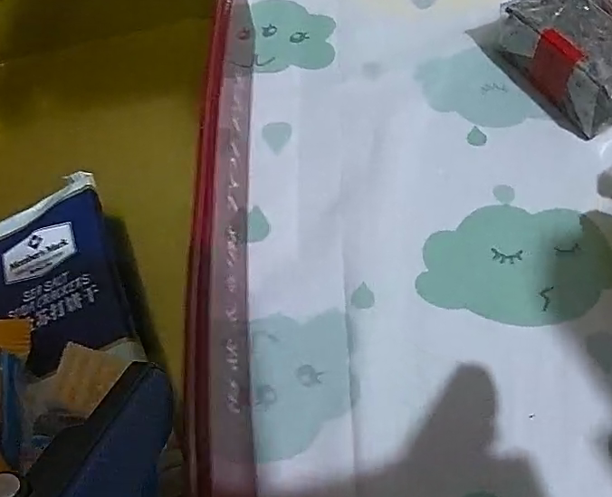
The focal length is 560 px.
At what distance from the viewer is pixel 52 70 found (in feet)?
0.792

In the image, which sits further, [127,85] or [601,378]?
[127,85]

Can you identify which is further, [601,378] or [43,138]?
[43,138]

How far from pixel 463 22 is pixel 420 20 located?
1.9 centimetres

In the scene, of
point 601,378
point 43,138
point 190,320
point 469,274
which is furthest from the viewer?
point 43,138

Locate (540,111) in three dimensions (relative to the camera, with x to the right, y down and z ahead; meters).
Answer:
(0.089, -0.052, 0.194)

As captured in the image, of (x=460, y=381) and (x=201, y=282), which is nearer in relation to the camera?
(x=201, y=282)

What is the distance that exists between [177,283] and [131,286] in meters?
0.018

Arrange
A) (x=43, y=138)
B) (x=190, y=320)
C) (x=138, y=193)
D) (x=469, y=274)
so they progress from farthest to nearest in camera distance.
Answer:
(x=43, y=138) → (x=138, y=193) → (x=469, y=274) → (x=190, y=320)

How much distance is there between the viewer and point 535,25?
18.0 centimetres

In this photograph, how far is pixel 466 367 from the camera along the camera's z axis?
16.0 centimetres

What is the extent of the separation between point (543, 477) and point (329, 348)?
76 millimetres

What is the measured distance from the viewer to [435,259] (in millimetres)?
176

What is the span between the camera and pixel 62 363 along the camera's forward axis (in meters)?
0.160

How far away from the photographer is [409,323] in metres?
0.169

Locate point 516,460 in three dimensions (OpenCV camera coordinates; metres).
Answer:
(0.059, 0.063, 0.146)

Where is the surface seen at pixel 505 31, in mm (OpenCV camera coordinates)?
(76, -85, 195)

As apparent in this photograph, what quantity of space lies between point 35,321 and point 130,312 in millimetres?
33

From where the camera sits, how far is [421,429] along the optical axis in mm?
155

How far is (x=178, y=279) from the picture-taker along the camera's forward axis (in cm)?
18.7

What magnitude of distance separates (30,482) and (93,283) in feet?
0.331

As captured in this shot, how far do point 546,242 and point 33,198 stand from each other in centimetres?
19.9

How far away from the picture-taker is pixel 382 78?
8.31 inches
